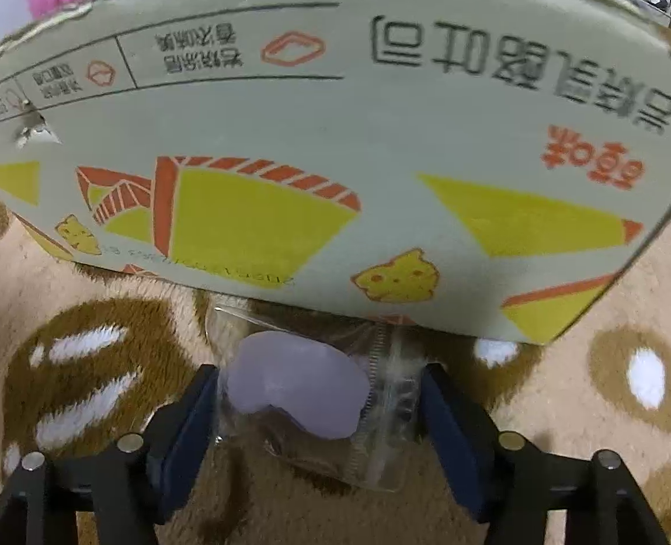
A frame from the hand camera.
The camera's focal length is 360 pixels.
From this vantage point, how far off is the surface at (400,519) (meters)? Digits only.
0.092

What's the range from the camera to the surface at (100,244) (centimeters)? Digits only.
12.2

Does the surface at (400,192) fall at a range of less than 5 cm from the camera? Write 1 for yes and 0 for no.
0

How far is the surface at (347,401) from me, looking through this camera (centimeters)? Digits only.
10.7

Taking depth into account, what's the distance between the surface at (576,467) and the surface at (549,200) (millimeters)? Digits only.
64

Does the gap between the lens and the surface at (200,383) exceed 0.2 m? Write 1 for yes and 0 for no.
0

